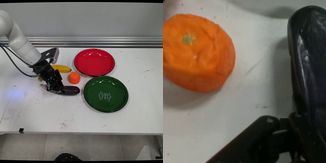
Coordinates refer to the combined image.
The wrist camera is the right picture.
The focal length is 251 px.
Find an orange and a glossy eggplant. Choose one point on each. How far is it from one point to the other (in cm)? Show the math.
Orange: at (195, 51), depth ≈ 18.2 cm
Glossy eggplant: at (315, 63), depth ≈ 16.7 cm
Gap across the image ≈ 8.5 cm
Depth gap = 18.2 − 16.7 = 1.5 cm
Total distance = √(gap across the image² + depth gap²) = √(8.5² + 1.5²) = 8.6 cm
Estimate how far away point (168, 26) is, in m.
0.185
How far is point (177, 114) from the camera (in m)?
0.219
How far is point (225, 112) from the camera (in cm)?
22.4
